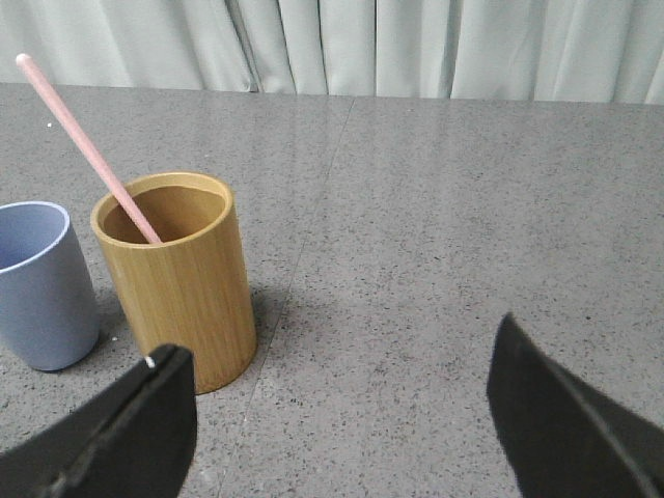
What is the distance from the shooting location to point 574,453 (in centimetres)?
7.9

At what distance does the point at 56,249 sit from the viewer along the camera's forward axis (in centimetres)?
32.1

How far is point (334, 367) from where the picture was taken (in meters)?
0.367

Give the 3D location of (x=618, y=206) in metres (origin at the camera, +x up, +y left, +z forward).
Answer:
(0.030, -0.288, 0.511)

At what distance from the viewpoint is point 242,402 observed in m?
0.348

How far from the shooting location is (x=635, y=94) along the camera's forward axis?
27.48 inches

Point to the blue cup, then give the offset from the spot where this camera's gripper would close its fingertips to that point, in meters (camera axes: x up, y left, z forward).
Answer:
(37, 285), offset (0.002, 0.182, 0.201)

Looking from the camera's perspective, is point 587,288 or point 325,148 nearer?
point 587,288

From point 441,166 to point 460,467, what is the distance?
359mm

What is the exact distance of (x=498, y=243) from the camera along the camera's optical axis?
0.472 metres

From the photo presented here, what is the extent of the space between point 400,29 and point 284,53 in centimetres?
16.8

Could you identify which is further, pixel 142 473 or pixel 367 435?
pixel 367 435

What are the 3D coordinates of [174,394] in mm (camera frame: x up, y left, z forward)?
(-31, 31, 103)

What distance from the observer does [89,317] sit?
371 mm

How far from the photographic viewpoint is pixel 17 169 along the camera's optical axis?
618 mm

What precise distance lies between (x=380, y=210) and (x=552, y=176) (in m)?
0.198

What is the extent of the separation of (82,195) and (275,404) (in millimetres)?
359

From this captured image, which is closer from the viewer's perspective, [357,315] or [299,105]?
[357,315]

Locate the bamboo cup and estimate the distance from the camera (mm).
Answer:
(183, 276), 295 mm

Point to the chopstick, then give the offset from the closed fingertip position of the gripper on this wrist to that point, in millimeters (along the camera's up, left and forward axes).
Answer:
(88, 148), offset (84, 144, 185)
